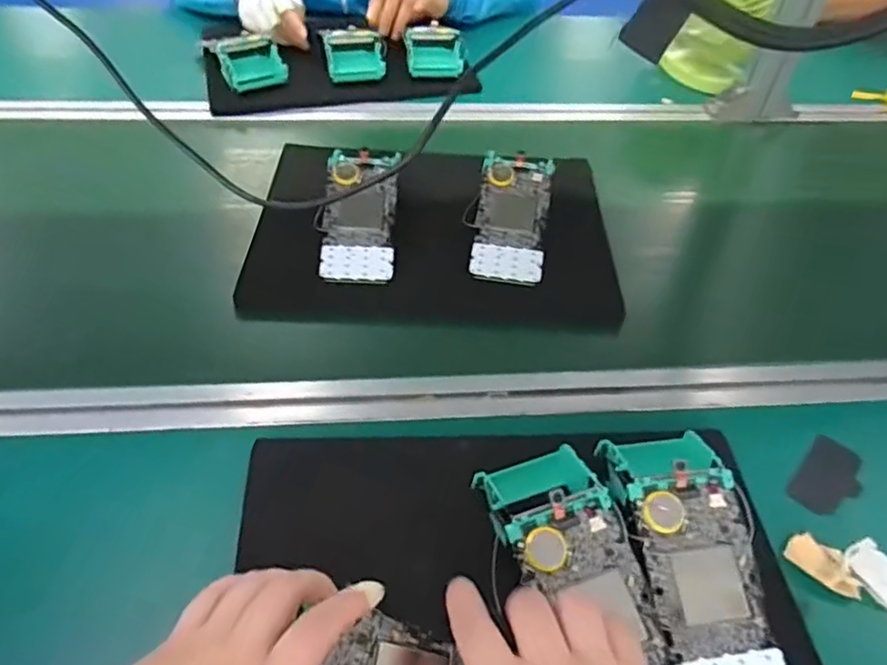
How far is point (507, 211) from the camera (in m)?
0.62
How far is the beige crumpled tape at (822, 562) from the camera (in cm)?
42.6
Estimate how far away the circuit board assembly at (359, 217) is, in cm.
61.9
